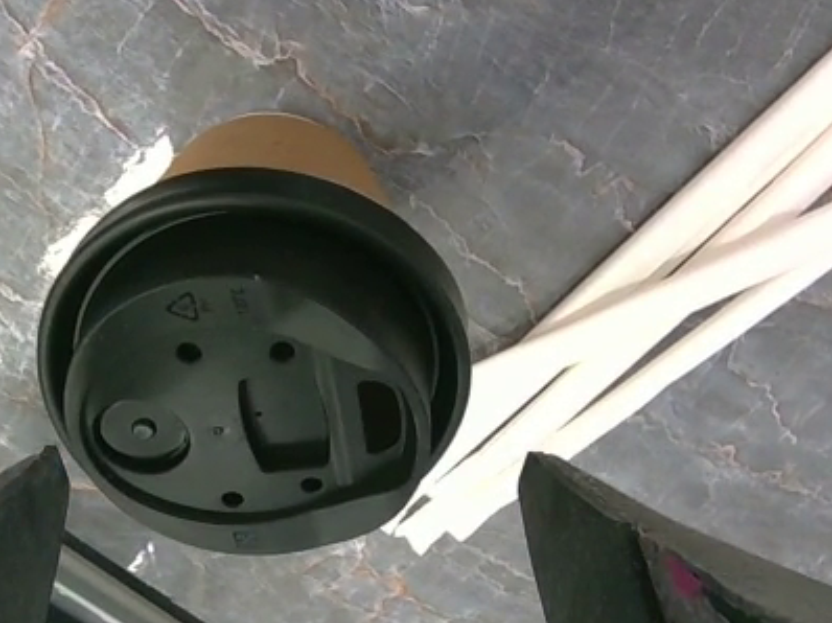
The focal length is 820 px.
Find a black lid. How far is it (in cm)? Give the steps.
Location: (256, 364)
Edge pixels: (83, 241), (422, 475)
Apparent size = sqrt((422 - 83)^2 + (475 - 241)^2) = 412 px
Physical size ≈ 7.7 cm
Depth = focal length * physical size / apparent size = 820 * 7.7 / 412 = 15.3 cm
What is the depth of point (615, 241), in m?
0.25
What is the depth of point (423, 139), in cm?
23.3
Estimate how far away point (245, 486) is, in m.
0.17
